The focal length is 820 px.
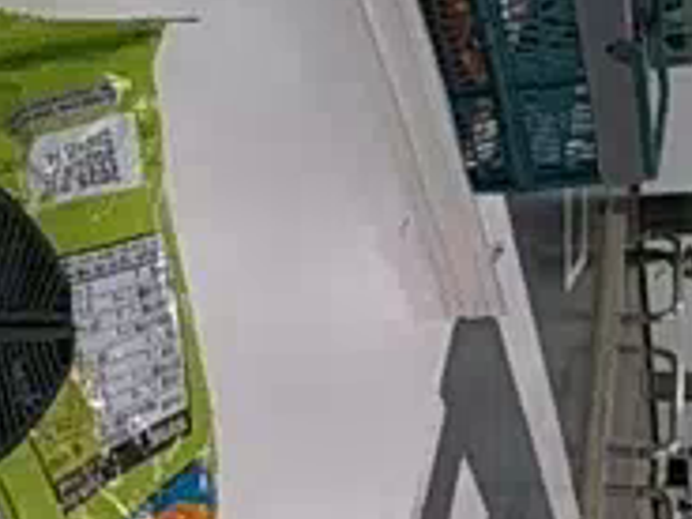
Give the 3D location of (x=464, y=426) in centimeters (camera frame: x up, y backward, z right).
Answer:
(-71.3, -344.0, 49.9)

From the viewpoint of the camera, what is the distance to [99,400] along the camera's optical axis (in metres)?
0.266

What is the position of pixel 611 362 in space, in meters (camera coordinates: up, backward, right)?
(-0.940, -7.375, 2.382)

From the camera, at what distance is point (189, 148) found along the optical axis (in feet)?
1.109

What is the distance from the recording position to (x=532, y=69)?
1.802 ft

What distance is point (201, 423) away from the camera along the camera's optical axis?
0.297 metres

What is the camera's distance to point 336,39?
476 millimetres

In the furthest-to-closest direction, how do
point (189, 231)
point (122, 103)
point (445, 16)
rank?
point (445, 16) → point (189, 231) → point (122, 103)

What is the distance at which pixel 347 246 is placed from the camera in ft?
1.589

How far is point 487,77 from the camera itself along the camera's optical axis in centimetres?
56.7

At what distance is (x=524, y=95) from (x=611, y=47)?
6.7 centimetres

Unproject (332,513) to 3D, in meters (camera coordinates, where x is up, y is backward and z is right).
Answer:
(-0.143, -0.451, -0.008)

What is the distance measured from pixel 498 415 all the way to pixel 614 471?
369.0 cm

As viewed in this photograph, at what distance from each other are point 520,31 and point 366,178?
13.5cm

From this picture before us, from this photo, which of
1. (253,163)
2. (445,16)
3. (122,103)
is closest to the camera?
(122,103)

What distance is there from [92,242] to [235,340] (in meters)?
0.114

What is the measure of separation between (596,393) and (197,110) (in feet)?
23.760

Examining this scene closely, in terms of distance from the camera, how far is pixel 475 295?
0.658 meters

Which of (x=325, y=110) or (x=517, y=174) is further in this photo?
(x=517, y=174)

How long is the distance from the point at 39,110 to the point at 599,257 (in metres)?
7.905

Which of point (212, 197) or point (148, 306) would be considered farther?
point (212, 197)

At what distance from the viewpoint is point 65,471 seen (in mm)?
252

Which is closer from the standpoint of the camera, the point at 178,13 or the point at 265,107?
the point at 178,13
